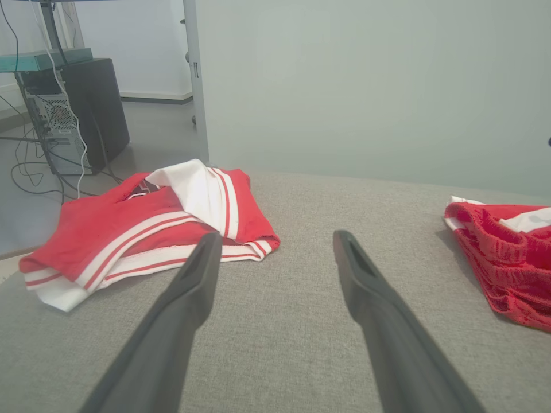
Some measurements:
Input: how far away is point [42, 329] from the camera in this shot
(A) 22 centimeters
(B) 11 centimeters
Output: A
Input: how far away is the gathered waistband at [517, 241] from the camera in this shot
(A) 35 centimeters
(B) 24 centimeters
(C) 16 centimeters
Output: B
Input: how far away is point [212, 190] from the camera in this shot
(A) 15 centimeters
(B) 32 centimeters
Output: B
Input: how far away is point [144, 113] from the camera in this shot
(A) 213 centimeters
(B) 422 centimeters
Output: A
